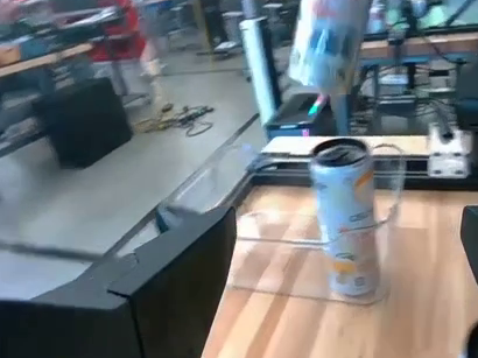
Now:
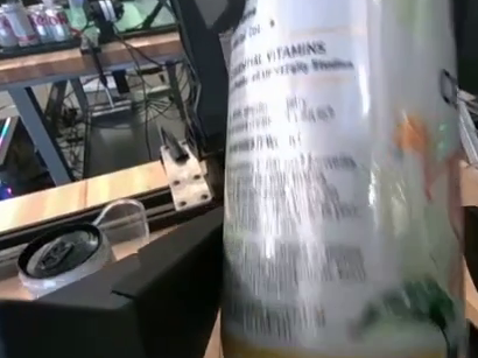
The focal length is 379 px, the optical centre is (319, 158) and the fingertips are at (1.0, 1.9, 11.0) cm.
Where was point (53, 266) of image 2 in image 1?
[331, 160]
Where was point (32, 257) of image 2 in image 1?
[320, 152]
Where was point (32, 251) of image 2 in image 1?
[321, 148]
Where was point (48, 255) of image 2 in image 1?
[330, 153]
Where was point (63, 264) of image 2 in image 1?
[338, 161]
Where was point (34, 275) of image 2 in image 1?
[318, 161]
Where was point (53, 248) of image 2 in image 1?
[334, 150]
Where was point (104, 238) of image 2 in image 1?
[369, 155]
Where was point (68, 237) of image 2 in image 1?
[345, 146]
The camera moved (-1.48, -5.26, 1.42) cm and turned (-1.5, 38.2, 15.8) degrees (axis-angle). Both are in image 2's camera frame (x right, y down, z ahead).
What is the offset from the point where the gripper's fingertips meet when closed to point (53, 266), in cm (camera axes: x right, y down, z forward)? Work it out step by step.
Match in image 1: (331, 160)
Lens distortion: small
With the camera's turn undone = (331, 160) rotated by (1.5, -38.2, -15.8) degrees = (42, 187)
Shift in y = 187 - 266 = -79 px
Pixels from centre = 187 - 158 = 29 px
Depth = (focal length * move down - pixels from centre * move ahead) / shift = (379 * (-5.26) - 29 * 1.42) / (-79) = (-1993.54 - 41.18) / (-79) = -2034.72 / (-79) = 25.8 cm
Right of the camera: about -18.4 cm
Down from the camera: about 7.5 cm
Offset = (right, down, depth) - fingertips = (-18.4, 7.5, 25.8) - (1.0, 1.9, 11.0) = (-19.4, 5.6, 14.8) cm
Between the fingers? no
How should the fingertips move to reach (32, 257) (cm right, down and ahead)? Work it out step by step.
Match in image 1: (320, 152)
Lens distortion: small
With the camera's turn undone = (320, 152) rotated by (1.5, -38.2, -15.8) degrees = (22, 181)
Shift in y = 181 - 257 = -76 px
Pixels from centre = 181 - 158 = 23 px
Depth = (focal length * move down - pixels from centre * move ahead) / shift = (379 * (-5.26) - 23 * 1.42) / (-76) = (-1993.54 - 32.66) / (-76) = -2026.2 / (-76) = 26.7 cm
Right of the camera: about -20.6 cm
Down from the camera: about 7.1 cm
Offset = (right, down, depth) - fingertips = (-20.6, 7.1, 26.7) - (1.0, 1.9, 11.0) = (-21.6, 5.2, 15.7) cm
Between the fingers? no
